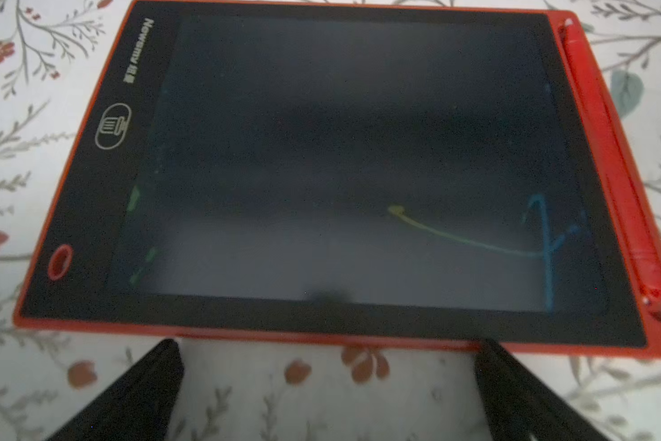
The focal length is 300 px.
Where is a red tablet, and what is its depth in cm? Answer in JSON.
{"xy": [345, 175], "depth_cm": 11.7}
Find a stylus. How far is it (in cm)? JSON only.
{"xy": [578, 54], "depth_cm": 13.9}
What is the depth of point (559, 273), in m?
0.104
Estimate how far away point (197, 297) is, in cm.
10.2
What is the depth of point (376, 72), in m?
0.136
